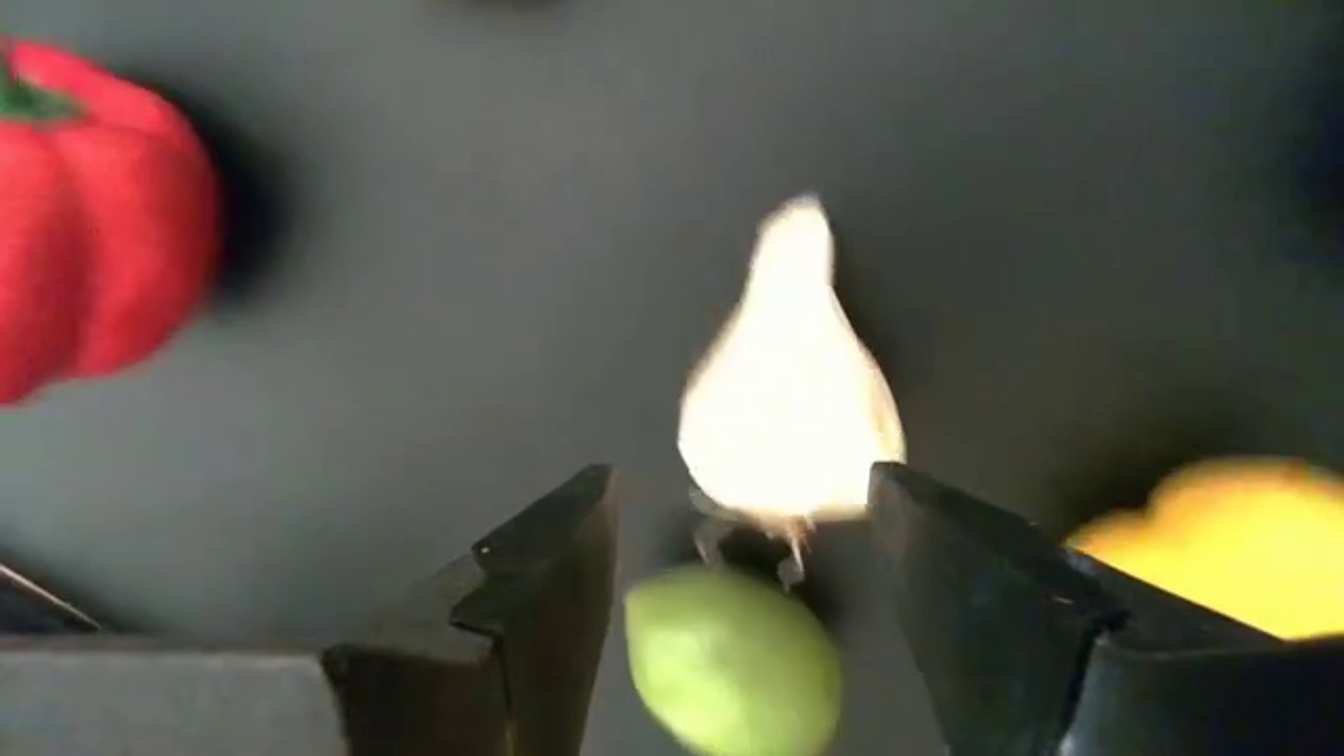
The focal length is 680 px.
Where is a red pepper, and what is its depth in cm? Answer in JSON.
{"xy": [110, 190], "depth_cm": 14.0}
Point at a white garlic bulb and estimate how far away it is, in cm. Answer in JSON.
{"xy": [790, 418], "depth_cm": 14.2}
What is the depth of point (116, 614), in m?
0.260
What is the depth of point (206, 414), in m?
0.213
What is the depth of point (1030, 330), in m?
0.159
